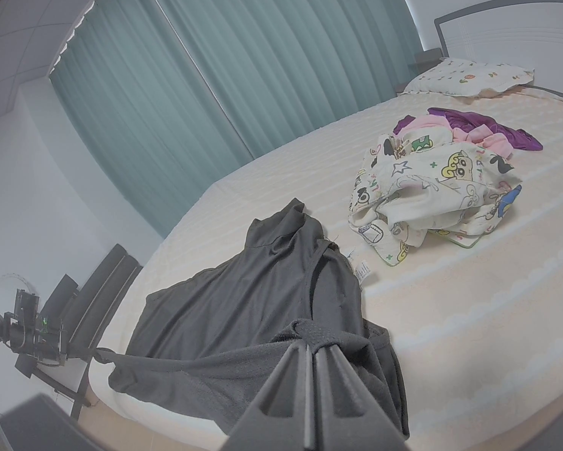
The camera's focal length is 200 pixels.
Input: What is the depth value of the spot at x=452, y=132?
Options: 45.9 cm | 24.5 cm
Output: 24.5 cm
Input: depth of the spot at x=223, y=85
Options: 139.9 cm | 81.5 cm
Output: 139.9 cm
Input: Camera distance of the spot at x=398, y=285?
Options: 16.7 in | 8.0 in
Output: 8.0 in
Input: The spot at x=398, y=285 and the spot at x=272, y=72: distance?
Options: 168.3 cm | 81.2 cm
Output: 168.3 cm
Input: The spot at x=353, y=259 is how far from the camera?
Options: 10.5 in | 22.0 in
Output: 10.5 in
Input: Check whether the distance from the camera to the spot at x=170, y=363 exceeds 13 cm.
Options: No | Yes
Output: Yes
